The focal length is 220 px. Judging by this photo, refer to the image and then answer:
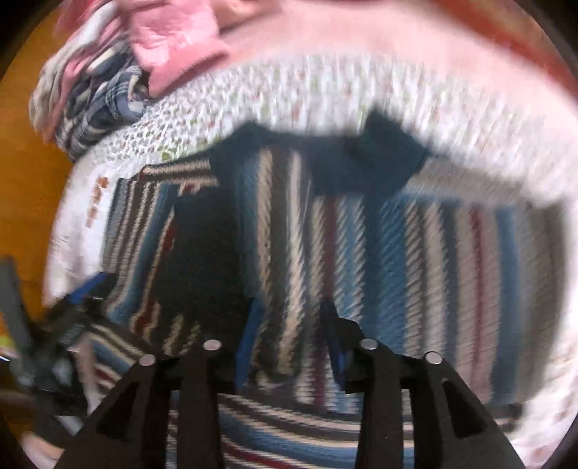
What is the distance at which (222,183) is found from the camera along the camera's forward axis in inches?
7.23

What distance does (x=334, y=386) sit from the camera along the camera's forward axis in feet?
0.419

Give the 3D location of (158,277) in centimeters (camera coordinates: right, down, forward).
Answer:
(-12.2, 3.0, 18.0)

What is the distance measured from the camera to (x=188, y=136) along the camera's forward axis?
0.231 metres

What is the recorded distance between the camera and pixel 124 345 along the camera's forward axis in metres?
0.182

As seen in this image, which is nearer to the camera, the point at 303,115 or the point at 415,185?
the point at 415,185

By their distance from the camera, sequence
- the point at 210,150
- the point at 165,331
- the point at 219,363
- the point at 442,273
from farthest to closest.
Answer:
1. the point at 210,150
2. the point at 165,331
3. the point at 442,273
4. the point at 219,363

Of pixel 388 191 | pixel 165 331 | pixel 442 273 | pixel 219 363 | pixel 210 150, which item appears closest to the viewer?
pixel 219 363

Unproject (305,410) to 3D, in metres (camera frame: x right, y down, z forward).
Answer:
(0.012, 0.119, 0.127)

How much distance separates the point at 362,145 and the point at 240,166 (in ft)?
0.342

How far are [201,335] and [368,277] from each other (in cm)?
13.4

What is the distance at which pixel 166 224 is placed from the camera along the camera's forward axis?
0.190 metres

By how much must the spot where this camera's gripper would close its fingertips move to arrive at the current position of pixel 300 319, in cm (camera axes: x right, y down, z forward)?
(0.6, 1.4, 1.5)

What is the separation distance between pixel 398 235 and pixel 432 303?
0.173ft

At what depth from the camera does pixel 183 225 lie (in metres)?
0.184

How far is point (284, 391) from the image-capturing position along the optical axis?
0.135 meters

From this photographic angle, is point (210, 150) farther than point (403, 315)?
Yes

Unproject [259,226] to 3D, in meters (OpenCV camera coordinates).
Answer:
(-0.022, -0.014, 0.163)

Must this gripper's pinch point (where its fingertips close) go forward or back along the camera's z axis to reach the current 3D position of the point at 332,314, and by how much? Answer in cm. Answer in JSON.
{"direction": "back", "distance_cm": 2.0}

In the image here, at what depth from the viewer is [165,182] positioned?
206 millimetres

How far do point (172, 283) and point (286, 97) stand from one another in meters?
0.220

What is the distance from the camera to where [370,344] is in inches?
3.07

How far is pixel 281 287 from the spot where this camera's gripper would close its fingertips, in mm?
24

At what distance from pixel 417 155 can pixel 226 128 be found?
0.193m

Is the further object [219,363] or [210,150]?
[210,150]

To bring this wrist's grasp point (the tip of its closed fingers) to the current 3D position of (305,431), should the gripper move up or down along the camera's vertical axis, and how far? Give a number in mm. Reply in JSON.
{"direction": "down", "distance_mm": 103}

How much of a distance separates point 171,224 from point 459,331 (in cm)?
25.5
